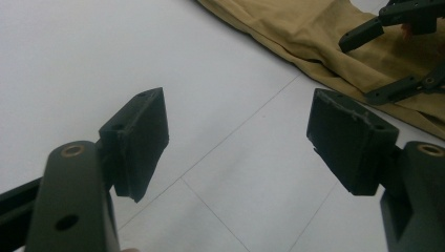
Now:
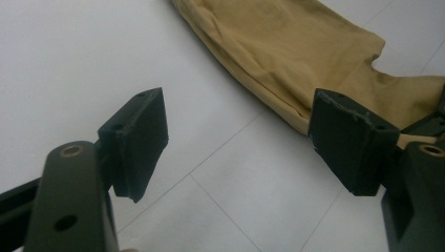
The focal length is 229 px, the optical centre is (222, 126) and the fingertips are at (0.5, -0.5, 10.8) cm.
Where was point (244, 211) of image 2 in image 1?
[234, 213]
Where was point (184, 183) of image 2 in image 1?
[175, 186]
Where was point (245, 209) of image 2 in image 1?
[235, 211]
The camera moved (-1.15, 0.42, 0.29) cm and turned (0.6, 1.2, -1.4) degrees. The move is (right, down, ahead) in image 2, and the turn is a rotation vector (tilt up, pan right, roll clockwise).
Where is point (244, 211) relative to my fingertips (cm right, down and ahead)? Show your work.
In image 1: (234, 213)
Lens distortion: small
Corrected for the turn = (234, 213) rotated by (-0.6, -1.2, 1.4) degrees = (227, 216)
Disparity in x = 227 - 244 = -17 px
Pixels from centre = 227 - 222 = 5 px
Depth = (focal length * move right - pixels from centre * move ahead) / disparity = (229 * (-1.15) - 5 * 0.29) / (-17) = (-263.35 - 1.45) / (-17) = -264.8 / (-17) = 15.6 cm
Right of the camera = (x - centre x) * depth / focal length = (244 - 222) * 15.6 / 229 = 1.5 cm
Down from the camera = (y - centre y) * depth / focal length = (211 - 126) * 15.6 / 229 = 5.8 cm
Offset = (right, down, depth) - fingertips = (1.5, 5.8, 15.6) - (0.5, -0.5, 10.8) = (1.0, 6.3, 4.8) cm
Between the fingers? no
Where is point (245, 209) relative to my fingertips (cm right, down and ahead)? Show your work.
In image 1: (235, 211)
Lens distortion: small
Corrected for the turn = (235, 211) rotated by (-0.6, -1.2, 1.4) degrees = (228, 214)
Disparity in x = 228 - 245 = -17 px
Pixels from centre = 228 - 222 = 6 px
Depth = (focal length * move right - pixels from centre * move ahead) / disparity = (229 * (-1.15) - 6 * 0.29) / (-17) = (-263.35 - 1.74) / (-17) = -265.09 / (-17) = 15.6 cm
Right of the camera = (x - centre x) * depth / focal length = (245 - 222) * 15.6 / 229 = 1.6 cm
Down from the camera = (y - centre y) * depth / focal length = (209 - 126) * 15.6 / 229 = 5.7 cm
Offset = (right, down, depth) - fingertips = (1.6, 5.7, 15.6) - (0.5, -0.5, 10.8) = (1.1, 6.2, 4.8) cm
Between the fingers? no
